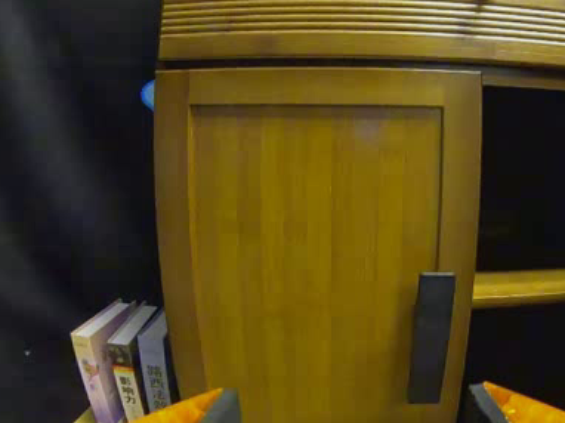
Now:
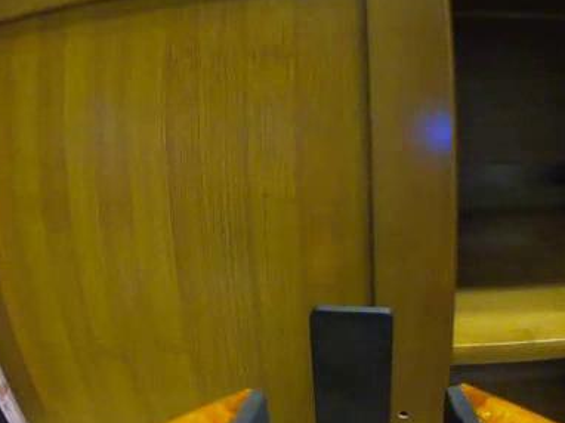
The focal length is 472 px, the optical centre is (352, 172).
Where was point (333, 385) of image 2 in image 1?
[424, 313]
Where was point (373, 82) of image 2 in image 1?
[445, 169]
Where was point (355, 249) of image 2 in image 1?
[430, 248]
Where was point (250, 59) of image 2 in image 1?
[384, 153]
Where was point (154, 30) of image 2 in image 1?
[327, 130]
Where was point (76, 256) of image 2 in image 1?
[262, 256]
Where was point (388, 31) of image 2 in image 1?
[453, 144]
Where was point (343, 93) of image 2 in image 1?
[430, 173]
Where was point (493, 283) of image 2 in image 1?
[484, 269]
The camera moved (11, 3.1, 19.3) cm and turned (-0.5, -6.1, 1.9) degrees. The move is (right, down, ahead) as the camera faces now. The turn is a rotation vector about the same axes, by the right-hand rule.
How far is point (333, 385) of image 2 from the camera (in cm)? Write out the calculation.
In image 1: (424, 313)
Lens distortion: too large to triangulate
Depth ≈ 16.7 cm
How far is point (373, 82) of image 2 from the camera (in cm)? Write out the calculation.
In image 1: (445, 169)
Lens distortion: too large to triangulate
Depth ≈ 18.5 cm
